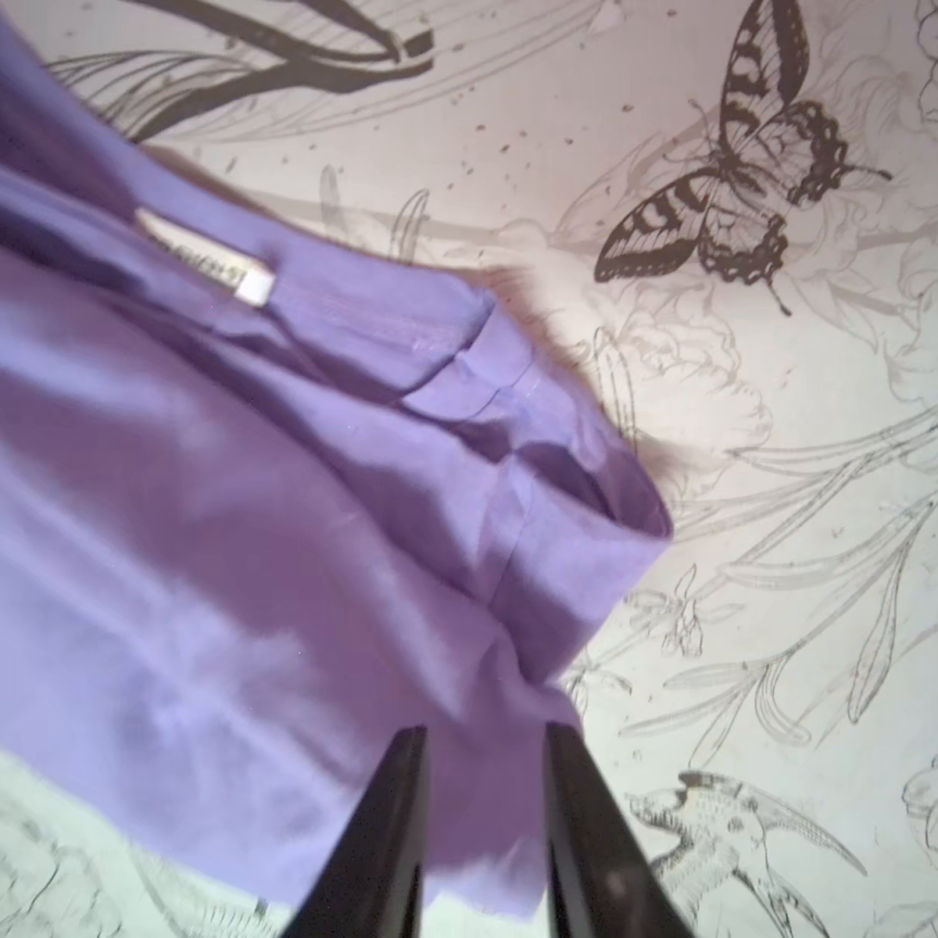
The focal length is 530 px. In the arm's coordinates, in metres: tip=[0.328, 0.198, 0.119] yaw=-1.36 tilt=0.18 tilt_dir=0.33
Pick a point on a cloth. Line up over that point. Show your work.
Cloth: at (344, 447)
Going straight down, the gripper lands at: (495, 532)
Offset right in the image ≈ -0.053 m
Offset up in the image ≈ 0.028 m
Image right, in the arm's axes = (cos(yaw), sin(yaw)) = (cos(-1.36), sin(-1.36)) = (0.209, -0.978)
Image up, in the arm's axes = (-sin(yaw), cos(yaw)) = (0.978, 0.209)
Move = offset right × image right + offset up × image up = -0.053 × (0.209, -0.978) + 0.028 × (0.978, 0.209) = (0.016, 0.058) m
Goal = tip + move = (0.328, 0.198) + (0.016, 0.058) = (0.344, 0.256) m
Distance to move = √(0.016² + 0.058²) = 0.060 m
Lined up before the move (within 0.02 m)? 0.060 ≥ 0.02, so no
